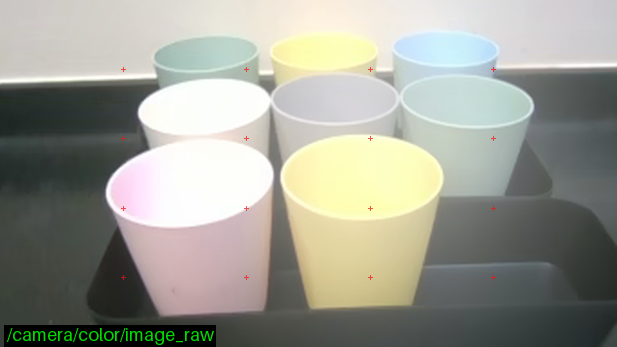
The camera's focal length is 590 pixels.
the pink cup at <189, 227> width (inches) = 2.5
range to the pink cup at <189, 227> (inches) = 9.3
